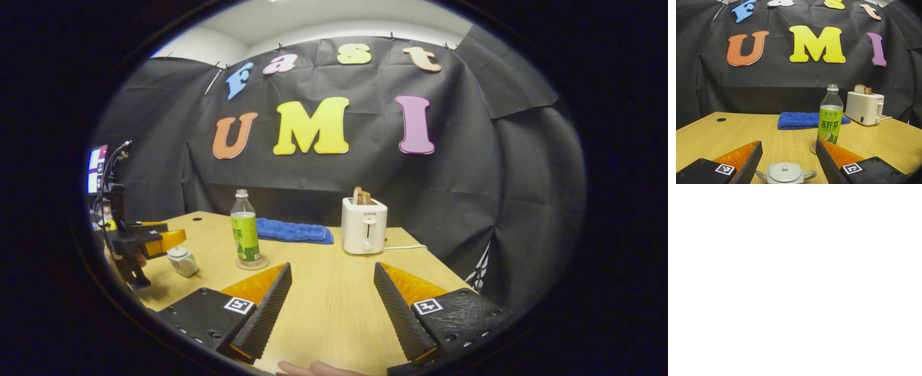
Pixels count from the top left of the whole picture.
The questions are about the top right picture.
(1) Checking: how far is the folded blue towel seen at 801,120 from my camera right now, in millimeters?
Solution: 461 mm from the camera.
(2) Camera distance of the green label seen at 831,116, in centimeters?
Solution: Roughly 23.7 cm.
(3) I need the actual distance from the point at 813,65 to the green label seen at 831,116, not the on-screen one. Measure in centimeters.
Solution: Roughly 44.2 cm.
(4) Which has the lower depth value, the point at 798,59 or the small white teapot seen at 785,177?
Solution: The small white teapot seen at 785,177 is closer to the camera.
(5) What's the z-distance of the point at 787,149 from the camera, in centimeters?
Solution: Estimated at 27.6 cm.
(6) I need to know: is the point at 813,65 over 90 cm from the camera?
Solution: no
